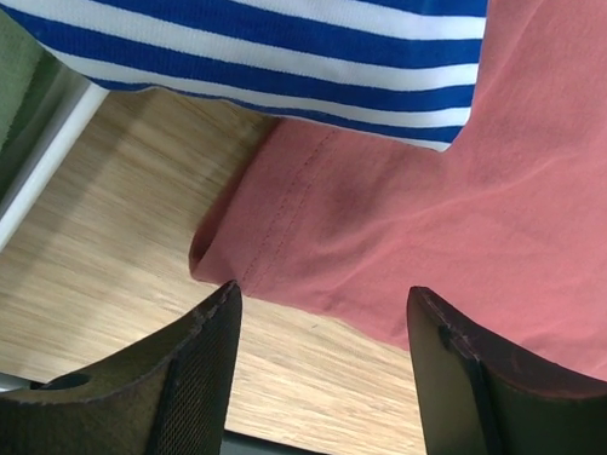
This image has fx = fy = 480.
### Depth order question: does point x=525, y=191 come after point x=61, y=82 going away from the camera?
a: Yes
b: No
a

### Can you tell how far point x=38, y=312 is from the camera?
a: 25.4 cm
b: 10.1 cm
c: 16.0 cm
c

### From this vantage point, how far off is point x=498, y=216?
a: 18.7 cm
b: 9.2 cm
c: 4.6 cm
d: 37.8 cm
a

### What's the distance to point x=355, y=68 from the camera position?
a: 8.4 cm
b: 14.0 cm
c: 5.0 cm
a

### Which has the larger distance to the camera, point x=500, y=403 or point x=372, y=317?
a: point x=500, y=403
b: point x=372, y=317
b

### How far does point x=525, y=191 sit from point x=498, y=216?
1.4 cm

